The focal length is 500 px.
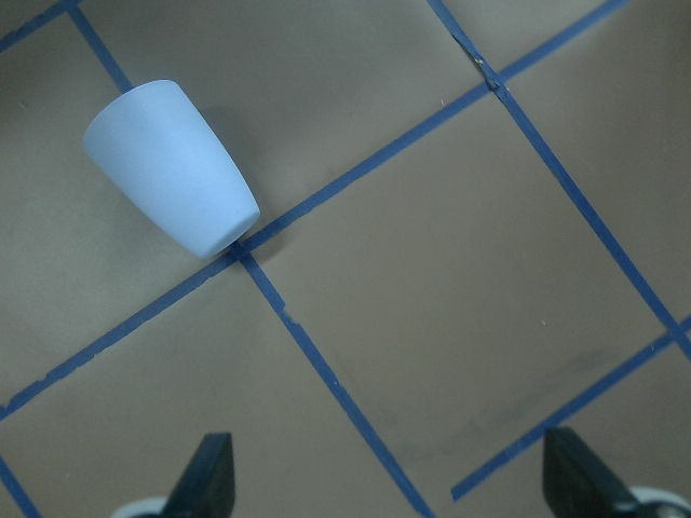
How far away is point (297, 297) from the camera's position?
382 millimetres

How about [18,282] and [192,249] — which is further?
[18,282]

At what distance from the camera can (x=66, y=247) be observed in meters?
0.38

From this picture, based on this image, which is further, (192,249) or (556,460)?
(192,249)

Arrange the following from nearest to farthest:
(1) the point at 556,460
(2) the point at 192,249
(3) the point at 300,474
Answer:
(1) the point at 556,460
(2) the point at 192,249
(3) the point at 300,474

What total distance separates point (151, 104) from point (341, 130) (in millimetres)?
141

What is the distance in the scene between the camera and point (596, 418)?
0.38 meters

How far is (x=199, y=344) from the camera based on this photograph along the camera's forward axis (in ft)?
1.24

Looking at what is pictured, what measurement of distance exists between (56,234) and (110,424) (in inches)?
5.88

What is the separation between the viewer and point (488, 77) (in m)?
0.40

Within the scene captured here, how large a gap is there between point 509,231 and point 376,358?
5.59 inches

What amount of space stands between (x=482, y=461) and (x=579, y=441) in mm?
268

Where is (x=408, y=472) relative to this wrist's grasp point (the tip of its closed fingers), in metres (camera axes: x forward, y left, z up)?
(0.215, -0.034, -0.101)

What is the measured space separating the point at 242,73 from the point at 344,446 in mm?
297

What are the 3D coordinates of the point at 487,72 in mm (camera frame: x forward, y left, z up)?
(396, -111, 149)

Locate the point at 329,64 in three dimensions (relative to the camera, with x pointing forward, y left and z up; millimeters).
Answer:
(394, 13, 155)

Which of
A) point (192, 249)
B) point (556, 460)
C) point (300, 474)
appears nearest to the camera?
point (556, 460)

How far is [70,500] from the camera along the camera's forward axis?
1.210ft

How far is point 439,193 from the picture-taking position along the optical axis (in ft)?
1.28

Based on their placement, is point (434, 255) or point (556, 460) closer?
point (556, 460)

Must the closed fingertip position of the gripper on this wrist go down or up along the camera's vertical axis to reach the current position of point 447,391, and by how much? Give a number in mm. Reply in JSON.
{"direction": "down", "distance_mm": 41}

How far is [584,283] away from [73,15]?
0.45m

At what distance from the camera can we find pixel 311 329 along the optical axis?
0.38m

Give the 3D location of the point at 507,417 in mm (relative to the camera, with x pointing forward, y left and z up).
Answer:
(380, -122, -119)

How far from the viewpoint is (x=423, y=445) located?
377 millimetres

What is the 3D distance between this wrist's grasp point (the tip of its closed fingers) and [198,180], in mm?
221

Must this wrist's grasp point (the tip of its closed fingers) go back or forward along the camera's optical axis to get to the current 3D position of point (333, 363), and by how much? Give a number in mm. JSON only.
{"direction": "forward", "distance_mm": 219}
